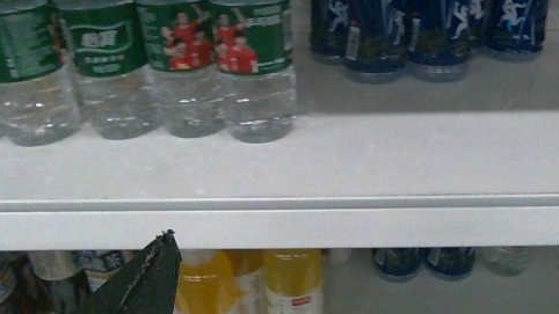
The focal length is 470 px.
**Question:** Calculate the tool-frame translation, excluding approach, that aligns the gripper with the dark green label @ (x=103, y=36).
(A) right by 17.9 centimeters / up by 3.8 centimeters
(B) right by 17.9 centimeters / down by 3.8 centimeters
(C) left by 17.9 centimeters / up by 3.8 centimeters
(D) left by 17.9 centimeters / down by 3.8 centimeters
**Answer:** (D) left by 17.9 centimeters / down by 3.8 centimeters

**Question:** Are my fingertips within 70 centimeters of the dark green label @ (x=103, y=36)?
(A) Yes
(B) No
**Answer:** (A) Yes

